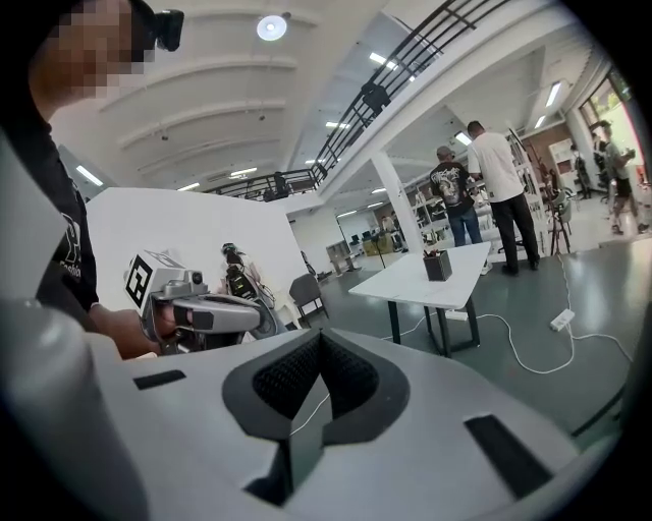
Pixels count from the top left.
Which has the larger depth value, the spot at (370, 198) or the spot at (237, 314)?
spot at (370, 198)
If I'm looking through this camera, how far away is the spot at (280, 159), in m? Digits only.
6.28
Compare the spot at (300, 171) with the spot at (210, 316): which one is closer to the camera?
spot at (210, 316)
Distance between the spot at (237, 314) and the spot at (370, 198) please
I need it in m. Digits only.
6.16
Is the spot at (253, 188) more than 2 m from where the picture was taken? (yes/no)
yes
